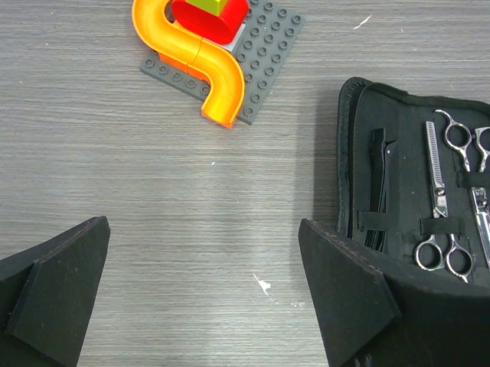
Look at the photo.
Distance from the fingertips to the scissors at pixel (478,191): 12 inches.
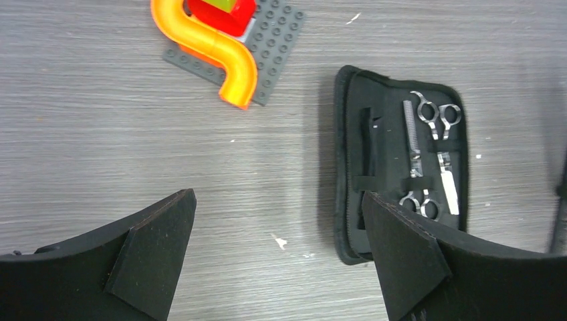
Distance from the fingertips to the large scissors at pixel (443,158): 11 inches.
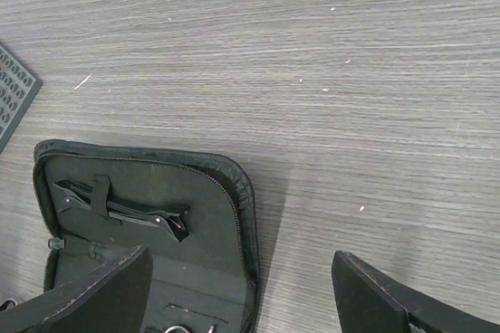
Distance from the fingertips to the zip case at pixel (165,199): 6 inches.
